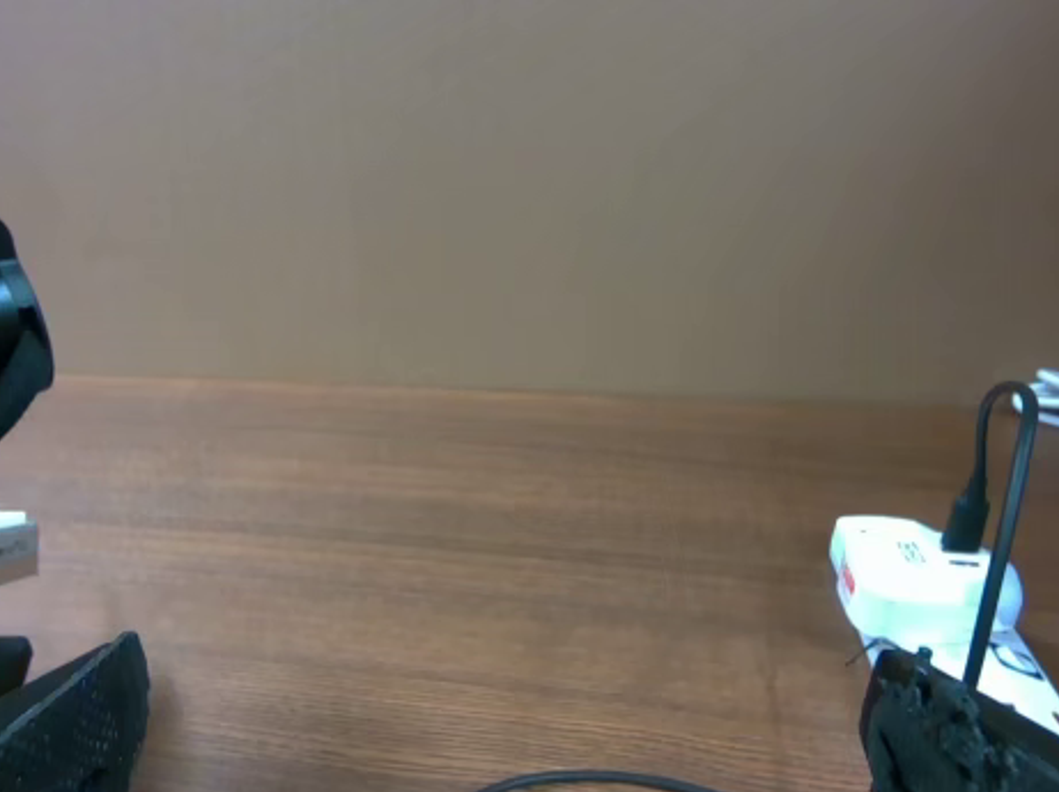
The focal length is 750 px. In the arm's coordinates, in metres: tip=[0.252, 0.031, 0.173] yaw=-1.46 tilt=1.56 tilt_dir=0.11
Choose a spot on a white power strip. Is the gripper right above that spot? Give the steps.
White power strip: at (910, 586)
Spot straight below the gripper: below the image
Gap right in the image ≈ 0.170 m
Gap up in the image ≈ 0.186 m
Image right, in the arm's axes = (cos(yaw), sin(yaw)) = (cos(-1.46), sin(-1.46)) = (0.111, -0.994)
Image up, in the arm's axes = (-sin(yaw), cos(yaw)) = (0.994, 0.111)
Move = gap right × image right + gap up × image up = 0.170 × (0.111, -0.994) + 0.186 × (0.994, 0.111) = (0.204, -0.148) m
Goal = tip + move = (0.252, 0.031) + (0.204, -0.148) = (0.456, -0.117) m
Length of the move = √(0.204² + (-0.148)²) = 0.252 m
Lined up (within 0.02 m)? 0.252 ≥ 0.02, so no
